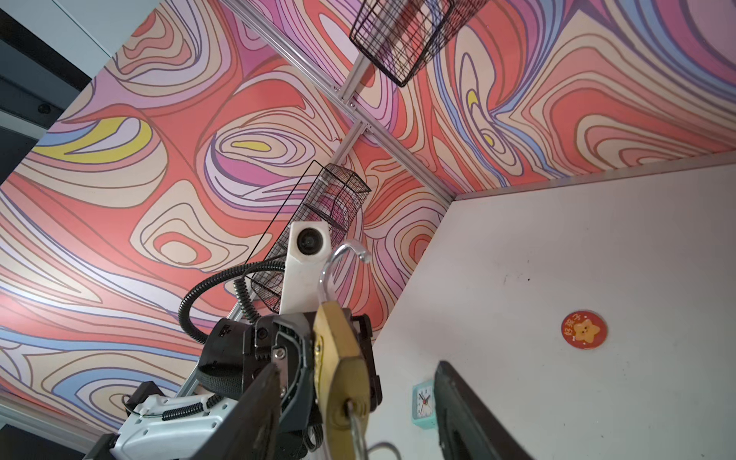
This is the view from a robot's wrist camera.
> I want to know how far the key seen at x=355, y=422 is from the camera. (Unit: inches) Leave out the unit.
3.2
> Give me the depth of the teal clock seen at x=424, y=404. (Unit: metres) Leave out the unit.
0.464
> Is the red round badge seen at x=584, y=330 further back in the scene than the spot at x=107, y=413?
No
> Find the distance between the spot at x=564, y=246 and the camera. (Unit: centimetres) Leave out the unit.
44.2
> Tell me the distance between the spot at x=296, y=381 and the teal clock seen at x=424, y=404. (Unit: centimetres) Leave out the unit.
42.7
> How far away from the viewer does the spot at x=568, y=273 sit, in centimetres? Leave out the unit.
41.1
